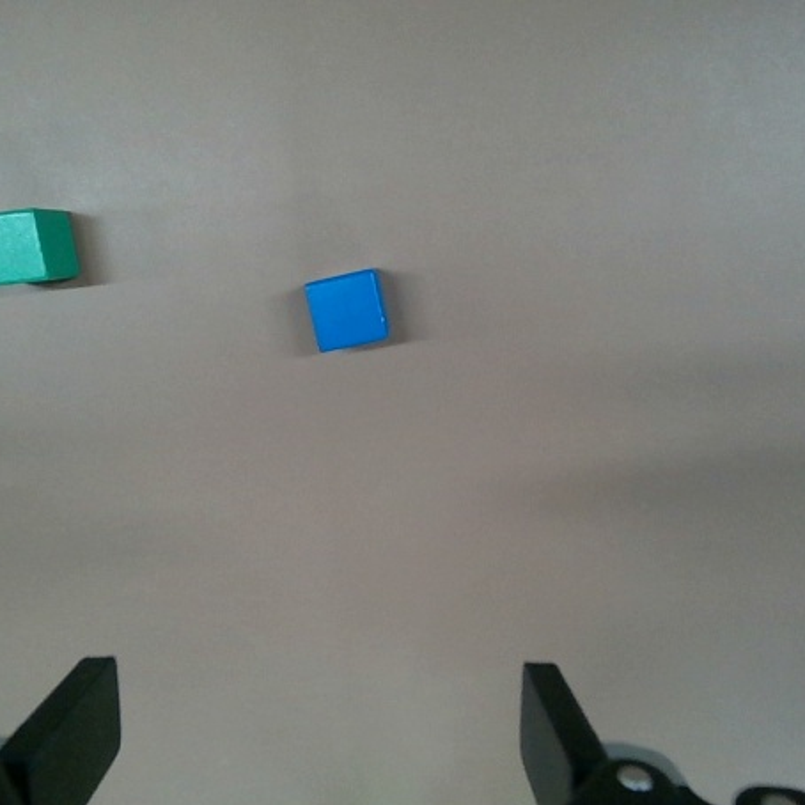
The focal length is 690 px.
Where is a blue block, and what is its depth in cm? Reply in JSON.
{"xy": [346, 302], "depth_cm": 48.1}
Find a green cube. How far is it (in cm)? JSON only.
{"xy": [23, 247], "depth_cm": 48.2}
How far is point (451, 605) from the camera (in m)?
0.589
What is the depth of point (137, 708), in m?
0.637
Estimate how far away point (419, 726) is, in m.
0.624
